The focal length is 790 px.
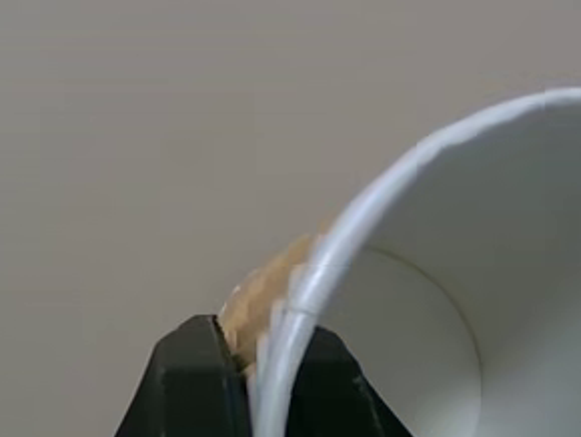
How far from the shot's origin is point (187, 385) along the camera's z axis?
0.225 ft

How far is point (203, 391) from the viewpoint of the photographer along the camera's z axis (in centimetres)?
6.8

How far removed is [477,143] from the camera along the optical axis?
0.07 metres

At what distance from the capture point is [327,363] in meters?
0.07

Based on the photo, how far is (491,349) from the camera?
146 mm

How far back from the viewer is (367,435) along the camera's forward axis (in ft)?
0.23

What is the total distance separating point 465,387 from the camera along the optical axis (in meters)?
0.15

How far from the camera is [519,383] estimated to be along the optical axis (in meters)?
0.14

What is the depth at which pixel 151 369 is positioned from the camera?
7.1cm
